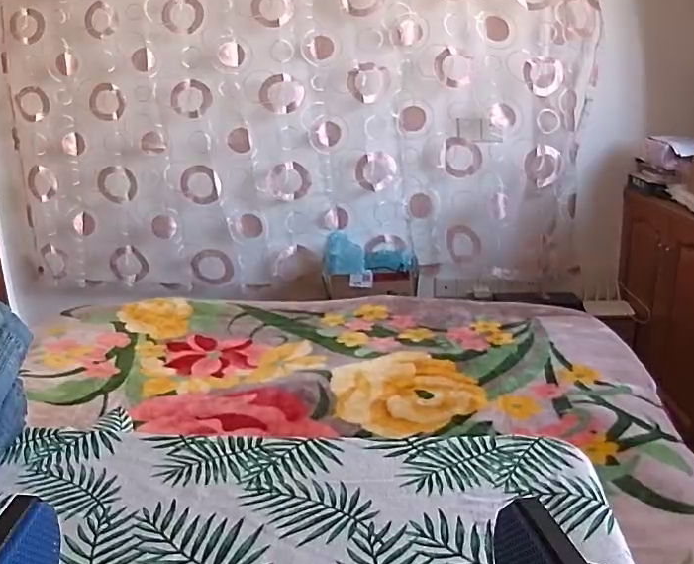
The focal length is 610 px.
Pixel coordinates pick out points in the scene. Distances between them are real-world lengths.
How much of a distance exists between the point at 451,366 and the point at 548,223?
3.621 feet

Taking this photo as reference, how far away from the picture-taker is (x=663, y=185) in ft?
6.33

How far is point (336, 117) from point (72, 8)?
1078 millimetres

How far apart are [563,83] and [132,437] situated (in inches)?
77.82

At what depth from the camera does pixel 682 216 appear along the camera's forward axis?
174.1 cm

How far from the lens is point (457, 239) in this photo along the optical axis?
219.2 cm

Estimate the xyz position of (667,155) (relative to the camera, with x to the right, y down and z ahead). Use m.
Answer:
(1.092, -0.447, 1.897)

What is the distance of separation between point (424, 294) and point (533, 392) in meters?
1.08

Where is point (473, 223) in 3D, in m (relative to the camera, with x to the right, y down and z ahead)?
(0.447, -0.209, 2.177)

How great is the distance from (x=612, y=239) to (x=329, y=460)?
6.495ft

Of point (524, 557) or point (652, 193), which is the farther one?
point (652, 193)

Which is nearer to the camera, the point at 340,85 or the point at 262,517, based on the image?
the point at 262,517

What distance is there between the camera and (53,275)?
2.31m

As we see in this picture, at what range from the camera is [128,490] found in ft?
1.49

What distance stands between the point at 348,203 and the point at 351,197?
2.4cm

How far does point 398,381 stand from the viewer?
1.21 metres

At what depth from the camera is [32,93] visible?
212.1 cm

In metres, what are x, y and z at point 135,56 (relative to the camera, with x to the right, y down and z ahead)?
(-0.740, -0.831, 2.077)

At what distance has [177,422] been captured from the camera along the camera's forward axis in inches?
41.40

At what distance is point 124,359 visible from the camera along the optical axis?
4.160 ft

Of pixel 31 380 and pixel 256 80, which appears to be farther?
pixel 256 80

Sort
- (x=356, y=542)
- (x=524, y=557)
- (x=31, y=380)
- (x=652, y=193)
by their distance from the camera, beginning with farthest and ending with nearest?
(x=652, y=193), (x=31, y=380), (x=356, y=542), (x=524, y=557)

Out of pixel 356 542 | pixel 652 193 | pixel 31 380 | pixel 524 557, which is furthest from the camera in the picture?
pixel 652 193
